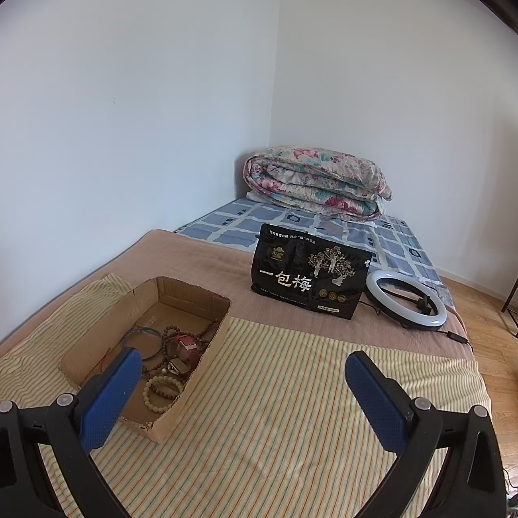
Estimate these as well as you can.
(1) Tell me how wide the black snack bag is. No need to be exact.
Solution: 0.15 m
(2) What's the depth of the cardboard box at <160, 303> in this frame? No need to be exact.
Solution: 0.47 m
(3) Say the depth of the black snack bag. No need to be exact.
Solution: 0.49 m
